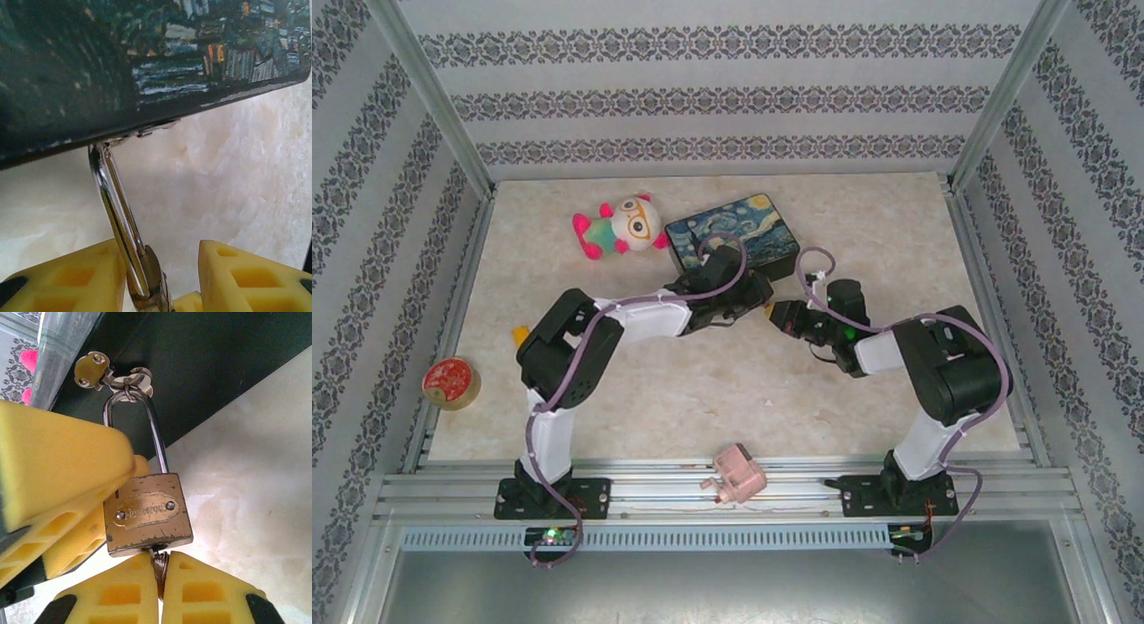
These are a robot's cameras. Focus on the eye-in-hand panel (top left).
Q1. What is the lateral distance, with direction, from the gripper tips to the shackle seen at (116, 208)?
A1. 14 mm left to line up with the shackle seen at (116, 208).

